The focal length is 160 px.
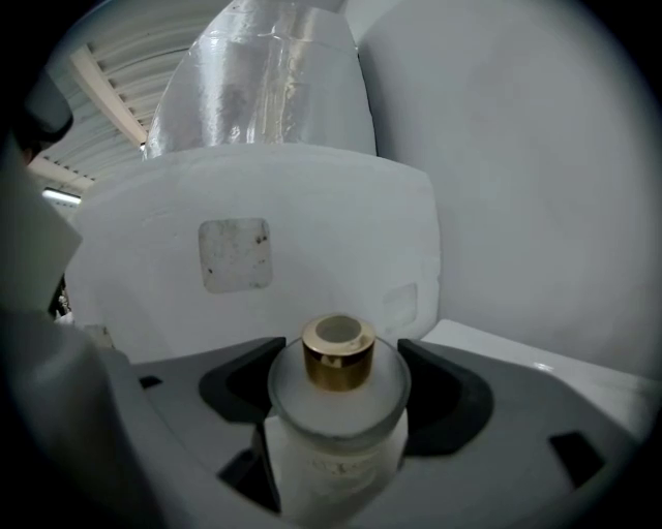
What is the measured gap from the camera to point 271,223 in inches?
4.80

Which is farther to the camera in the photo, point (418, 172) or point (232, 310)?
point (418, 172)

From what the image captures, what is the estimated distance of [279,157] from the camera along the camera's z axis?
117mm

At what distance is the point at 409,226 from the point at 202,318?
235mm

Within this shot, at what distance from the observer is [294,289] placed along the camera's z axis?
135 mm

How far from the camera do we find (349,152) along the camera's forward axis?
142 mm

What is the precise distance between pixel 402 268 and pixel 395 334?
8.2 centimetres

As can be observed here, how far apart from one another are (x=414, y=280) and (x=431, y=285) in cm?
3.9

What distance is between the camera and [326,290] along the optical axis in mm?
144

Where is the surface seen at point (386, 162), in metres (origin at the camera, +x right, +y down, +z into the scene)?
(0.061, -0.118, 0.159)

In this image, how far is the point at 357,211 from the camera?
0.148m

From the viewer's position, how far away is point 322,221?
5.39 inches

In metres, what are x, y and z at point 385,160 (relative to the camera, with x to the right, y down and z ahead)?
(0.060, -0.121, 0.159)

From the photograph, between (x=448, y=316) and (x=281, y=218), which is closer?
(x=281, y=218)

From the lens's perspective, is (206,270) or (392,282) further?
(392,282)

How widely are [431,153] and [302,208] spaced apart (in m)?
0.231

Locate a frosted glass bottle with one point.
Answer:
[333,435]

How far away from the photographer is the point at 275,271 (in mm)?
129
